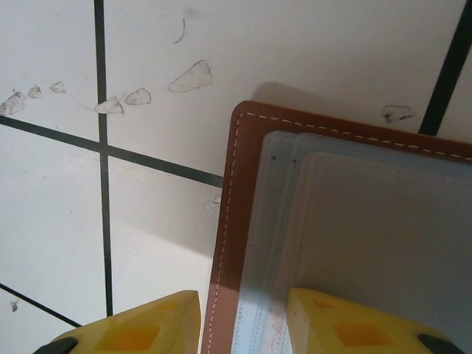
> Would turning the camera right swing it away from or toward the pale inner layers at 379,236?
toward
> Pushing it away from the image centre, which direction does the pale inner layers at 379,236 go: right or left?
right
